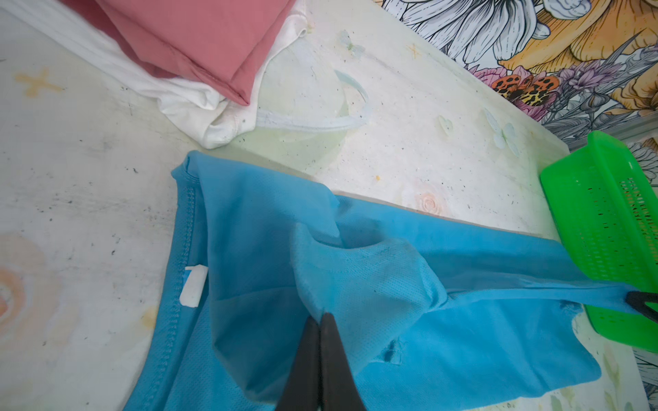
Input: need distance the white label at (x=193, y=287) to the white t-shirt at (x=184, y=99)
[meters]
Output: 0.135 meters
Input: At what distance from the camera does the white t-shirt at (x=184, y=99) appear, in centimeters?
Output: 18.3 centimeters
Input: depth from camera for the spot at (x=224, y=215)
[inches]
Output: 6.5 inches
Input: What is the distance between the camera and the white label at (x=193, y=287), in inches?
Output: 6.3 inches
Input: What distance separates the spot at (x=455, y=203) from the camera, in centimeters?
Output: 33.5 centimeters
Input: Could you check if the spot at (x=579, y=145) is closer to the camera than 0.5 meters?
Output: no
